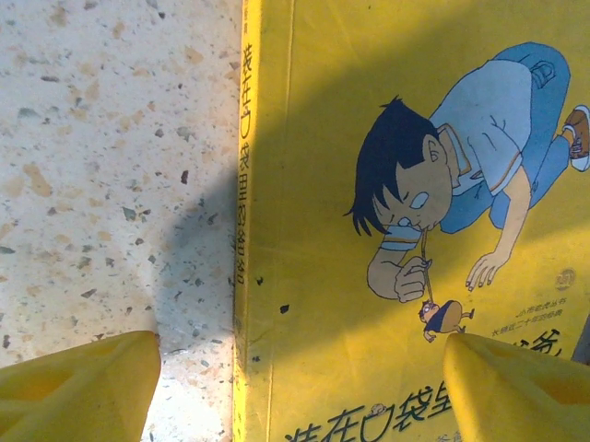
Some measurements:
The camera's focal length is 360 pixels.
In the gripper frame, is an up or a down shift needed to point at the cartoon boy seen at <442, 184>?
up
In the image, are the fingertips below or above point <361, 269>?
below
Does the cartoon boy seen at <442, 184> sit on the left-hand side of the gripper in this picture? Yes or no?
no
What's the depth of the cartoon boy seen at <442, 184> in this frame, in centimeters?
10.6cm
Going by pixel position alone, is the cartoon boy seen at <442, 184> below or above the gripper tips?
above
